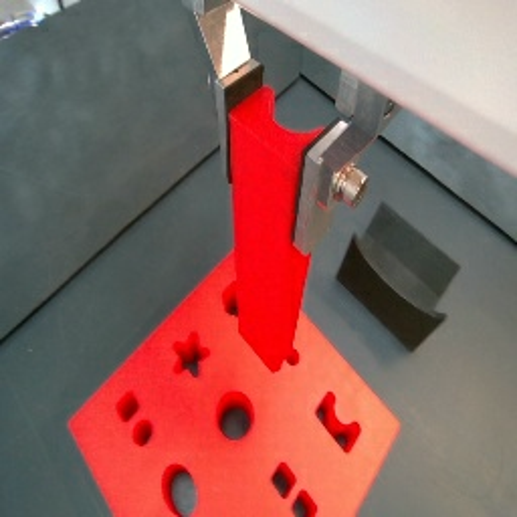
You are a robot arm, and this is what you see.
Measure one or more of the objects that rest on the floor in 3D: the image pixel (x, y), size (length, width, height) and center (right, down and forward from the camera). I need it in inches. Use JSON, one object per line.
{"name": "black curved block", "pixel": [392, 269], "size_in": [4.5, 4.4, 2.5], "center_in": [7.2, 0.4, 16.1]}

